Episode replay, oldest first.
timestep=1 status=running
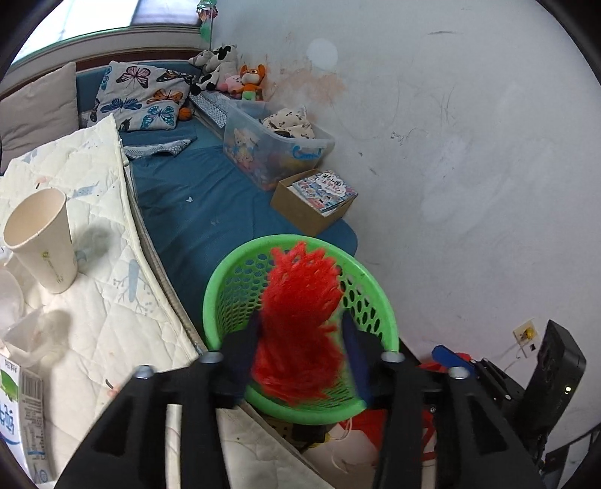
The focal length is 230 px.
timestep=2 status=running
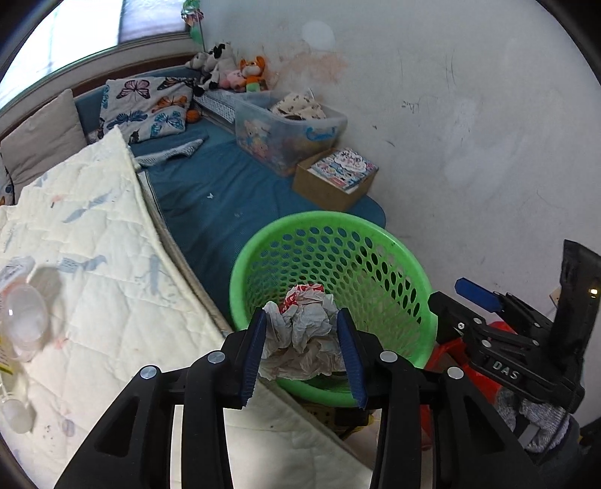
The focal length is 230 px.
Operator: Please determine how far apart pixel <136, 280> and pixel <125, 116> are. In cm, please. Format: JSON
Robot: {"estimate_cm": 131.9}
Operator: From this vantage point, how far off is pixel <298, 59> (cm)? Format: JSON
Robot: {"estimate_cm": 79.0}
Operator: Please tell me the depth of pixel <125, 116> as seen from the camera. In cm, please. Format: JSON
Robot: {"estimate_cm": 83.4}
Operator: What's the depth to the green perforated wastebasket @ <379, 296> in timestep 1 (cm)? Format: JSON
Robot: {"estimate_cm": 34.7}
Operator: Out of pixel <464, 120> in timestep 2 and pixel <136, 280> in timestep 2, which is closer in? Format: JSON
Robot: {"estimate": "pixel <136, 280> in timestep 2"}
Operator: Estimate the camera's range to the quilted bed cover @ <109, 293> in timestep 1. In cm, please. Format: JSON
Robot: {"estimate_cm": 16.2}
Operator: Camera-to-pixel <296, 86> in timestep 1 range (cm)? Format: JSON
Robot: {"estimate_cm": 88.8}
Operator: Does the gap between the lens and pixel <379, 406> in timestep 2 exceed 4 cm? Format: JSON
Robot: {"estimate": true}
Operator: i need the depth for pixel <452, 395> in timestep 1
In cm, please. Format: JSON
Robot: {"estimate_cm": 5.4}
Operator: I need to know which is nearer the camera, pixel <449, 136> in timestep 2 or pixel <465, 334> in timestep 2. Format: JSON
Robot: {"estimate": "pixel <465, 334> in timestep 2"}
